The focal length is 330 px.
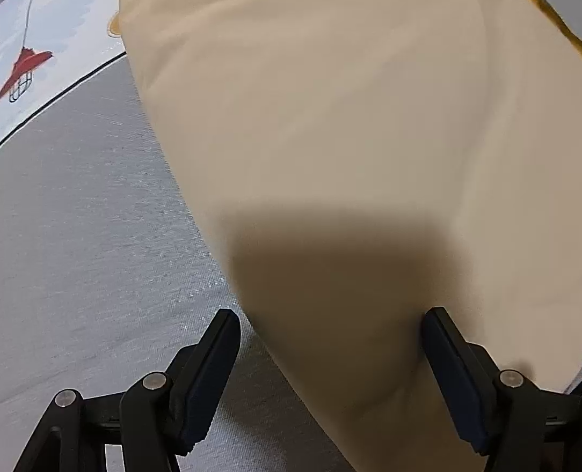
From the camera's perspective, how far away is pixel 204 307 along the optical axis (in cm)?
16.0

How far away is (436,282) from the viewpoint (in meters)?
0.11

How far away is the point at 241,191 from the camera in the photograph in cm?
11.8

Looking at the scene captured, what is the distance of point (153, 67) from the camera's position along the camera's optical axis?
0.13 metres

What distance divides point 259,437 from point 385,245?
13.3 cm

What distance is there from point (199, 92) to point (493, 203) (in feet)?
0.43

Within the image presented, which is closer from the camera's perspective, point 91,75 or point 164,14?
point 164,14

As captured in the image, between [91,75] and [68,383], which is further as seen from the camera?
[91,75]

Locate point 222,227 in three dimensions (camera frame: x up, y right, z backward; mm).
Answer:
(3, -25, -118)

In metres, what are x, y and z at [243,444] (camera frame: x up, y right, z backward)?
(-0.119, -0.030, -0.161)

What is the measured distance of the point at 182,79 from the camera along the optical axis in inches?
4.96

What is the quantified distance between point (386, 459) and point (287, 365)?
2.29 inches

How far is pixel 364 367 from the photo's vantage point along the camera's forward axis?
110 millimetres

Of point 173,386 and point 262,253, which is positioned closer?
point 173,386

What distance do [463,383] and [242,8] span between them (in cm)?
17.2

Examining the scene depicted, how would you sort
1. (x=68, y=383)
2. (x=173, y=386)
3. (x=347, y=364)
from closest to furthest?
(x=173, y=386)
(x=347, y=364)
(x=68, y=383)

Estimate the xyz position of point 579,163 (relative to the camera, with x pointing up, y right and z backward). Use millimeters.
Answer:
(39, 154, -125)

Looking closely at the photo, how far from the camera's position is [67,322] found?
160 mm

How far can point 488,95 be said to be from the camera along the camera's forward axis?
125 mm

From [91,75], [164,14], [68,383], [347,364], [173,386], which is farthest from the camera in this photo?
[91,75]

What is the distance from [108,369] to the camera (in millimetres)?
155

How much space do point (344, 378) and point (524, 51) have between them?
7.72 inches

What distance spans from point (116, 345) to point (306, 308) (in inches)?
4.62
